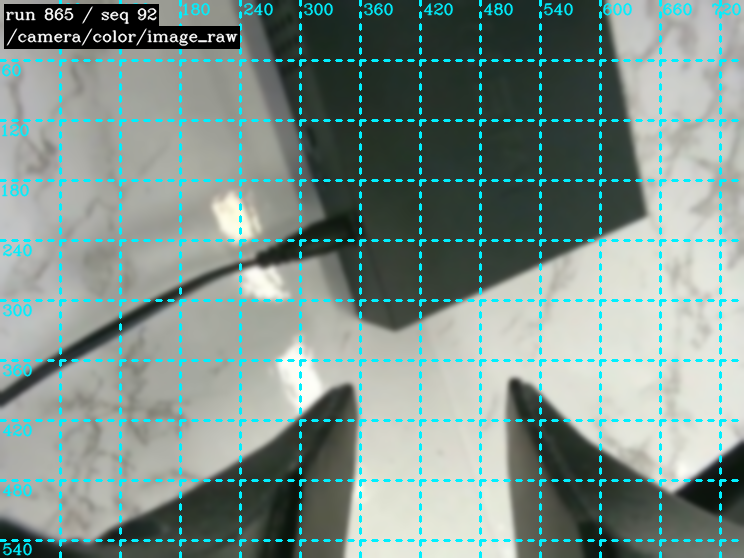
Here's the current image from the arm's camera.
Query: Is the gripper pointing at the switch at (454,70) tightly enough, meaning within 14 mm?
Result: No.
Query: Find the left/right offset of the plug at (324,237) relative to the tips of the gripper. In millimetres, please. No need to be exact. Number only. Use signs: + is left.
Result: +27
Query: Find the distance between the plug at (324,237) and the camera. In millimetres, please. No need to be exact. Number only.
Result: 179
